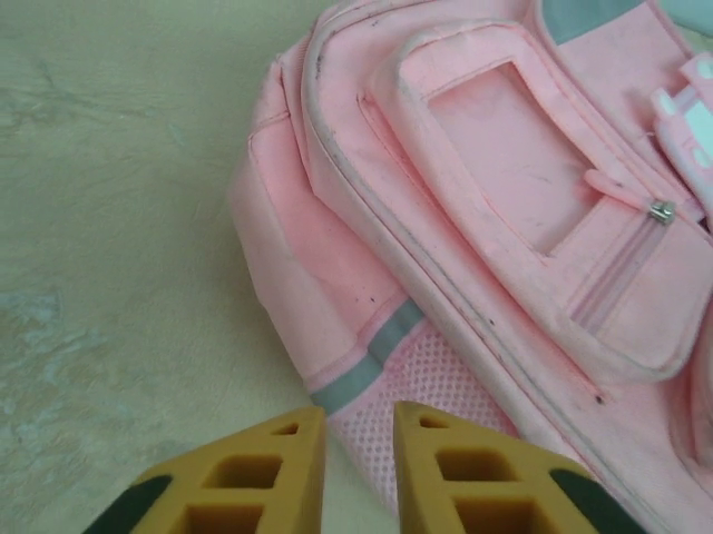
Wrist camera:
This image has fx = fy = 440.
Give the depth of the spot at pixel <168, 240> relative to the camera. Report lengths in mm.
About 196 mm.

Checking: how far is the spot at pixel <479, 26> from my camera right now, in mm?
About 186 mm.

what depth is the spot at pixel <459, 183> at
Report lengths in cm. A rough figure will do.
About 15 cm.

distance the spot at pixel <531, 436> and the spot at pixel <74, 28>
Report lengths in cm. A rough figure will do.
About 27 cm.

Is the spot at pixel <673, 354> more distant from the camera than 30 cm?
No.

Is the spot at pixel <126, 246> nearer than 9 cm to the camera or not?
No.

